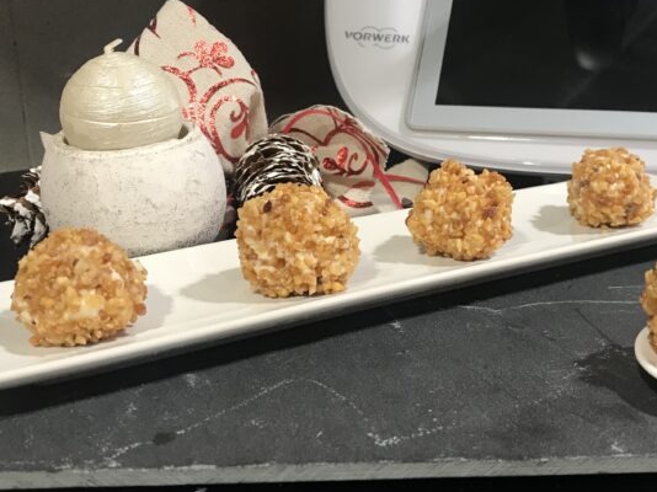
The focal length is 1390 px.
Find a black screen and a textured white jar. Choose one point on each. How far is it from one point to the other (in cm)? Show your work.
Black screen: pixel (594, 44), depth ~ 69.9 cm
Textured white jar: pixel (137, 192), depth ~ 55.3 cm
Gap in the image plane ~ 21.7 cm
Depth gap = 69.9 - 55.3 = 14.6 cm
Straight-line distance = sqrt(gap in the image plane**2 + depth gap**2) = sqrt(21.7**2 + 14.6**2) = 26.2 cm
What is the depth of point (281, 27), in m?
0.88
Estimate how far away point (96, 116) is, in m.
0.55
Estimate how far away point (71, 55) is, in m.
0.81
